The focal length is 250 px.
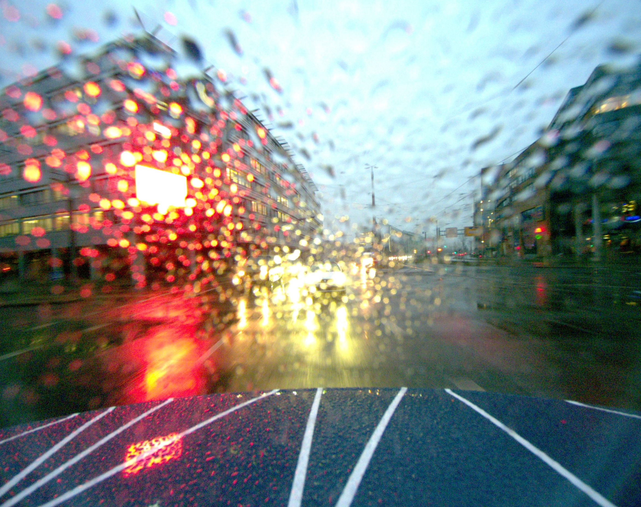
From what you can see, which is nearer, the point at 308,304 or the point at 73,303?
the point at 308,304

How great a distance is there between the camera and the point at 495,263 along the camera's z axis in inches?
1138

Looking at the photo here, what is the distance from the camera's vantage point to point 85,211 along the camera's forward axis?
26.6 meters

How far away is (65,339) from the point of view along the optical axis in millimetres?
5858

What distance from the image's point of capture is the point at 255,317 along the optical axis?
7428 millimetres

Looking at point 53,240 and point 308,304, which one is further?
point 53,240

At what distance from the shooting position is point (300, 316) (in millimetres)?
7428

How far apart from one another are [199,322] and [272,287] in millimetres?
7103

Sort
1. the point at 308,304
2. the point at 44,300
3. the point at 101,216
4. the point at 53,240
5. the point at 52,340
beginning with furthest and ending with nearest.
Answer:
the point at 53,240 → the point at 101,216 → the point at 44,300 → the point at 308,304 → the point at 52,340

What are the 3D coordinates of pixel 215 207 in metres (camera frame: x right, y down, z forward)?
(-12.74, -5.45, 30.17)

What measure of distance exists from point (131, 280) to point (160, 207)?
8.09 metres

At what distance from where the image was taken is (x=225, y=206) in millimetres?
32056

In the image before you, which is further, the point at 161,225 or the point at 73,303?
the point at 161,225

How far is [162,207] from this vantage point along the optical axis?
26.0 m

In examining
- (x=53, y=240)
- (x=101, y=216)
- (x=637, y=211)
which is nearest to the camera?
(x=101, y=216)

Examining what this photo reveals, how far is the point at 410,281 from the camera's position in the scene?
1458 centimetres

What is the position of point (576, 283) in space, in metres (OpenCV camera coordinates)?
(11.35, 1.35, 11.04)

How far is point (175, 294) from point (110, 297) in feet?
11.6

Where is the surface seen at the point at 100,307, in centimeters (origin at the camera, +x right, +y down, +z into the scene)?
(-924, 227, 1031)

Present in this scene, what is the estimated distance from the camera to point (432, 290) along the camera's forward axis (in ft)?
35.5

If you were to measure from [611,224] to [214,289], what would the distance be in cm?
6371

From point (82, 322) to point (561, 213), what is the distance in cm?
6925

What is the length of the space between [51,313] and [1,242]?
3587cm
